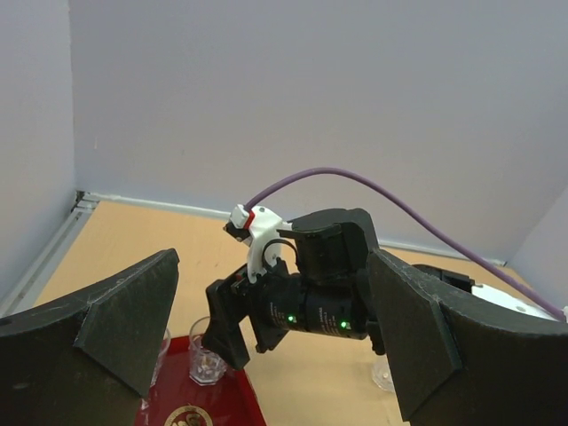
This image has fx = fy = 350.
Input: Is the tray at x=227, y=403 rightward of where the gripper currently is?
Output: no
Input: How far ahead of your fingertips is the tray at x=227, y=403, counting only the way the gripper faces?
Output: 11 mm forward.
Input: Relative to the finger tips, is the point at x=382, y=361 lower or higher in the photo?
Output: Lower.
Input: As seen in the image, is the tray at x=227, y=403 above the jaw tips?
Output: No.
